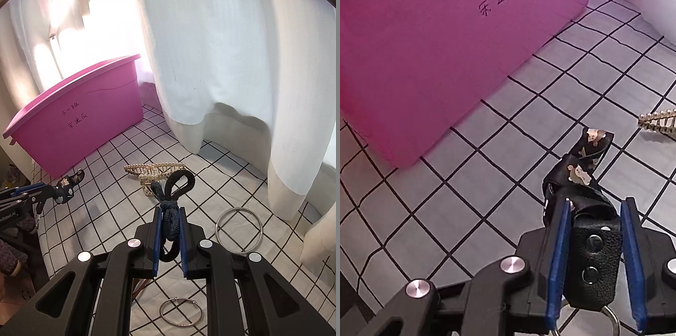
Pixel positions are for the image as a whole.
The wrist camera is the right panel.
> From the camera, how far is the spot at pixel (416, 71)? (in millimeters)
Its depth is about 199 millimeters.
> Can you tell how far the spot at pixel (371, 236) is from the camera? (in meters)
0.245 meters or so.
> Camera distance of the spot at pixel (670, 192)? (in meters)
0.224 meters, roughly.
